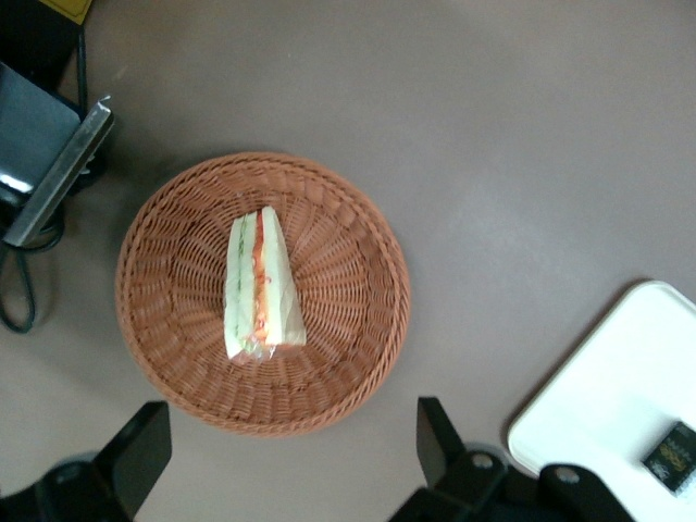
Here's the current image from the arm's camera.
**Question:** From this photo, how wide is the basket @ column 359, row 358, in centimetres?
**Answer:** 29.1 centimetres.

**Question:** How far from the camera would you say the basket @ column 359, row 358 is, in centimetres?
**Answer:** 46.1 centimetres.

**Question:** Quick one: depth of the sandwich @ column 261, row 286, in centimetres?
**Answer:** 37.0 centimetres.

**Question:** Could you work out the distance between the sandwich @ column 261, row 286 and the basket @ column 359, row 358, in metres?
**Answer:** 0.151 metres.

